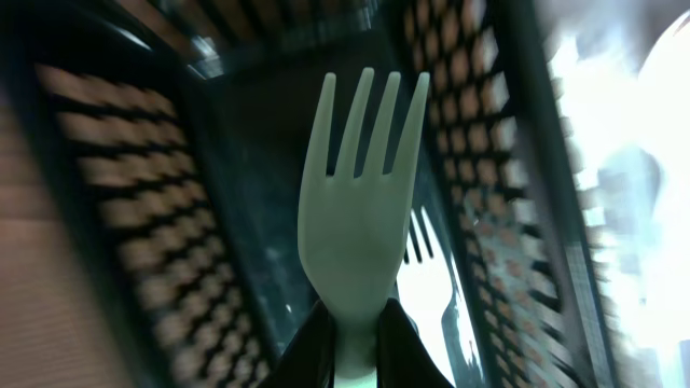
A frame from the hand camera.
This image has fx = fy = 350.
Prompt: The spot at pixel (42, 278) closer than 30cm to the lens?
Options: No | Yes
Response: Yes

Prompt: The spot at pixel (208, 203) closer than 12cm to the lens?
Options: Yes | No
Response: No

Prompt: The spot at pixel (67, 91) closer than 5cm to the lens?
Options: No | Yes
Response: No

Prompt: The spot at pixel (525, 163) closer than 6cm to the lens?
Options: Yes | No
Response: No

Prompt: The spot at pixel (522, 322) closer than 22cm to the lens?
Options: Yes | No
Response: Yes

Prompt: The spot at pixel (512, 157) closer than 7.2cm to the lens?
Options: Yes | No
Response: No

